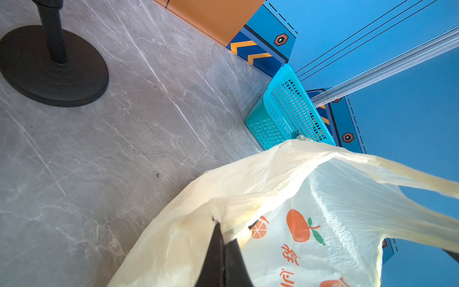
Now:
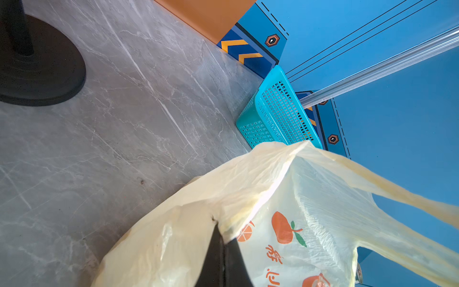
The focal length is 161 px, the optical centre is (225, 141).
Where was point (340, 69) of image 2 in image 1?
[353, 65]
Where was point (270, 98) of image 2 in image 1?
[279, 97]
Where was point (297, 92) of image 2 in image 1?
[308, 91]
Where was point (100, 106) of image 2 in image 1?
[121, 106]
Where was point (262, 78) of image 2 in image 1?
[271, 77]
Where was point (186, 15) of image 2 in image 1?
[197, 21]
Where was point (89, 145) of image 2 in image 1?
[111, 141]
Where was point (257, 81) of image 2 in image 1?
[266, 81]
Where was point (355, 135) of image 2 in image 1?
[372, 133]
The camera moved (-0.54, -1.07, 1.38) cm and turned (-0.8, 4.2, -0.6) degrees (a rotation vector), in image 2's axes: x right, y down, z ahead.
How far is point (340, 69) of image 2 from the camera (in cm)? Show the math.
Same point in image 1: (353, 65)
Lens distortion: small, but non-square pixels can throw off triangulation
Estimated depth ~ 67.7 cm
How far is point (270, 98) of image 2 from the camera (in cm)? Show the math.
Same point in image 1: (279, 97)
Lens distortion: small
With the camera's turn undone = (279, 97) rotated by (0.8, -4.2, 0.6) degrees = (267, 96)
Disparity in x = 267 - 270 = -3 px, too small to triangulate
Estimated depth ~ 58.6 cm
